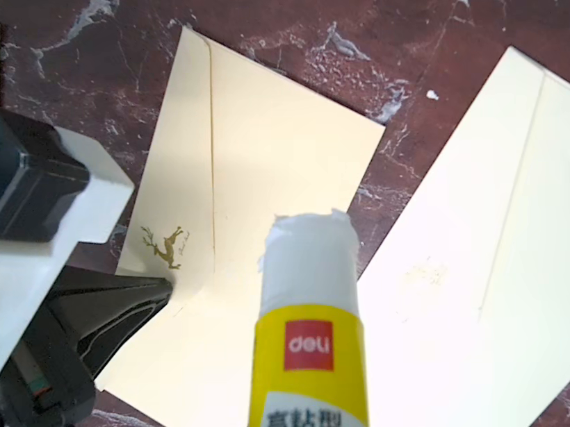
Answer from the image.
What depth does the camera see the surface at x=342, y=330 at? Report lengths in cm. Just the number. 9.7
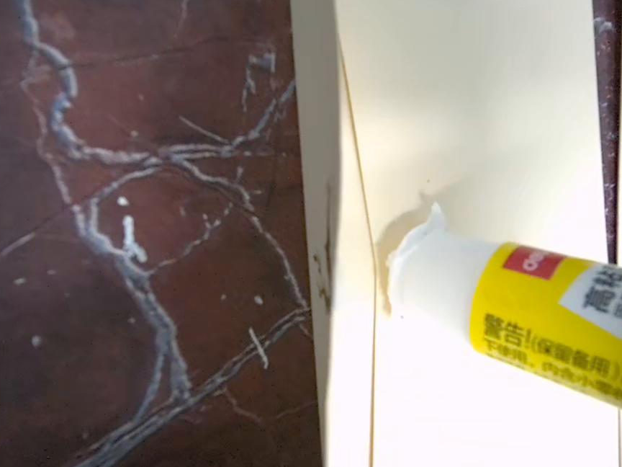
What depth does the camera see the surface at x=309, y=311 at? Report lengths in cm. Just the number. 11.4
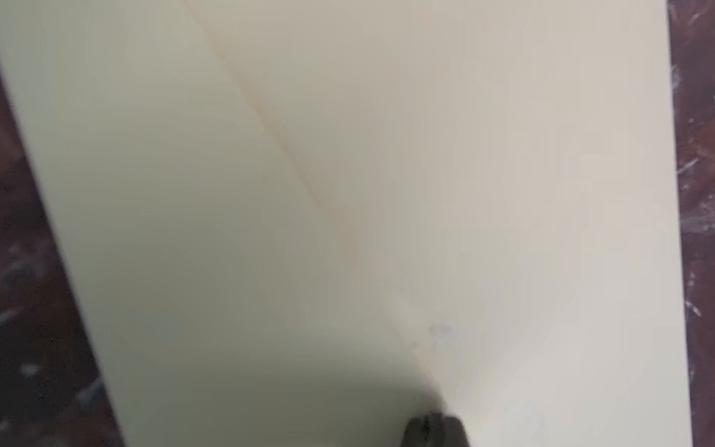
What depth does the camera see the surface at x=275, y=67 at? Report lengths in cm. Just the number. 7.9
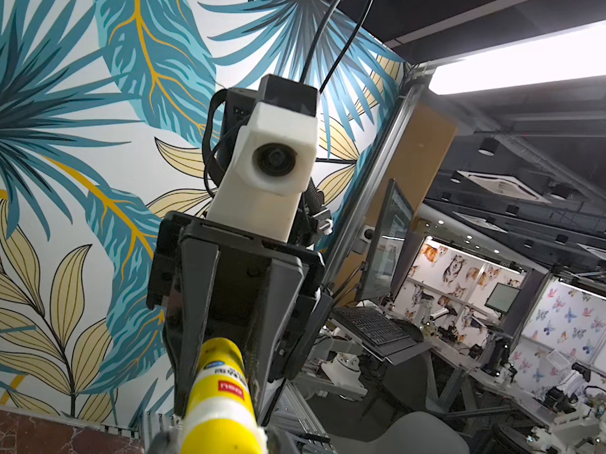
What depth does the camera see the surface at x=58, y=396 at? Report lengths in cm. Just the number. 69.3
